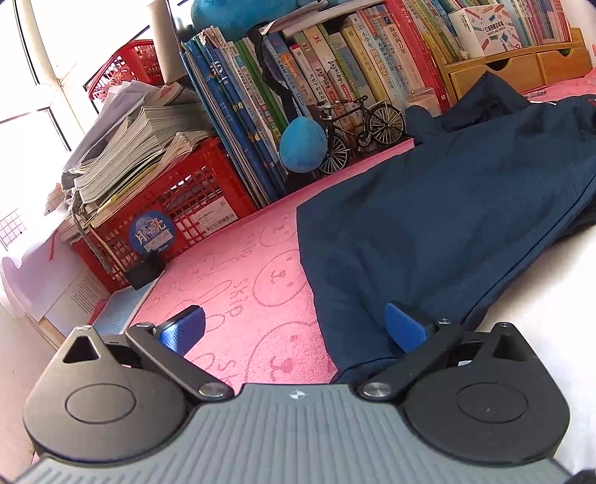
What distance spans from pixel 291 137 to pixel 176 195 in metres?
0.193

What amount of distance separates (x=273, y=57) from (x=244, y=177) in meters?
0.190

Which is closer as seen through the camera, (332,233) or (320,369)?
(320,369)

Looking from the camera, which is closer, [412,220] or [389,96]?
[412,220]

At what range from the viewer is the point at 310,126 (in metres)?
0.356

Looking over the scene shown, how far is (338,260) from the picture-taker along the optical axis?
0.662ft

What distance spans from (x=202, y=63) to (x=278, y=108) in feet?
0.441

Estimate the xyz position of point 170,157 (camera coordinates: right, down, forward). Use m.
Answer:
(-0.149, -0.099, 0.293)

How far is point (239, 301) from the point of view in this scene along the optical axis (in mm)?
244

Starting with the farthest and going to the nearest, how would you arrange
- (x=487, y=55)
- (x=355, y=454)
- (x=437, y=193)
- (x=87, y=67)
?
(x=87, y=67), (x=487, y=55), (x=437, y=193), (x=355, y=454)

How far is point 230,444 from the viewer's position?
42mm

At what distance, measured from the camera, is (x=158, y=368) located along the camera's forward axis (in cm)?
7.0

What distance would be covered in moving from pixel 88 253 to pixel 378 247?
1.703 ft

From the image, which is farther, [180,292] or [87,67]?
[87,67]

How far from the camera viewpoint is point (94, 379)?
52mm

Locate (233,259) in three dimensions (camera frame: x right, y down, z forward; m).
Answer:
(-0.076, 0.022, 0.330)

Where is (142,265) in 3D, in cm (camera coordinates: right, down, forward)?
(-25.2, 4.0, 40.5)

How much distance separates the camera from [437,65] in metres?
0.335

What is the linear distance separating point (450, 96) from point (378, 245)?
344mm

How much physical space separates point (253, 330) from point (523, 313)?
0.590 ft

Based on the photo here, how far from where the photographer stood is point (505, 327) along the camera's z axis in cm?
7.8

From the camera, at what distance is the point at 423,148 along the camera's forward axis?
0.250 metres

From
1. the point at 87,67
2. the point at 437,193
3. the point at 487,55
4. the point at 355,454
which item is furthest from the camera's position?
the point at 87,67
